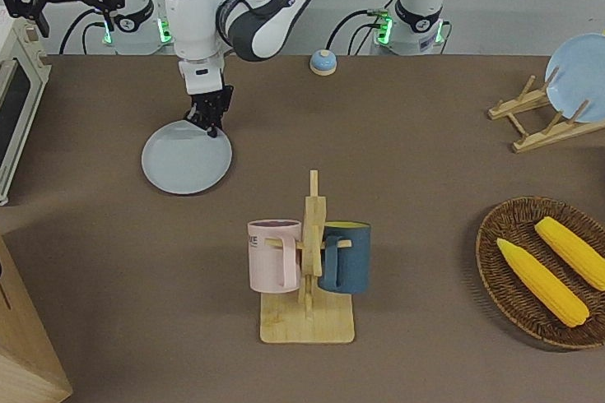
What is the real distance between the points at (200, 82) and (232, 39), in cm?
10.9
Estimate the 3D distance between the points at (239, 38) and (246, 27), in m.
0.022
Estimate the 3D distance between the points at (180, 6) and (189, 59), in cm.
10.6
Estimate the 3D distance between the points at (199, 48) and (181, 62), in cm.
5.3
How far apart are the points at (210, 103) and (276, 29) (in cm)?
24.9
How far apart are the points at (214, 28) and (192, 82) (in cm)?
10.4
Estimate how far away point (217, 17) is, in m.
0.894
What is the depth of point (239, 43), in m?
0.838
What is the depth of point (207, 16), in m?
0.859
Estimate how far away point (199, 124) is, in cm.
102.3
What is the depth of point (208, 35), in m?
0.883
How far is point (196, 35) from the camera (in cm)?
87.1
